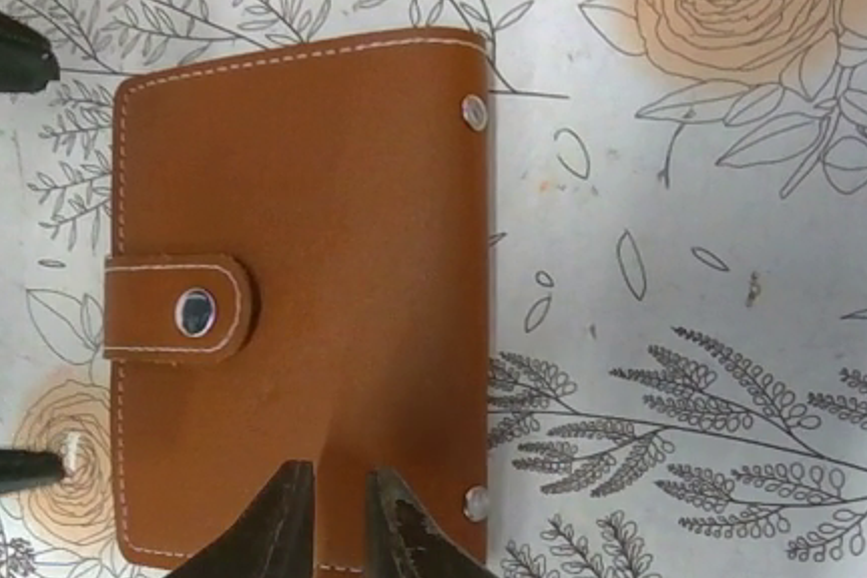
jaw tip to the tan-brown leather card holder at 294,279 distance - 4.3 centimetres
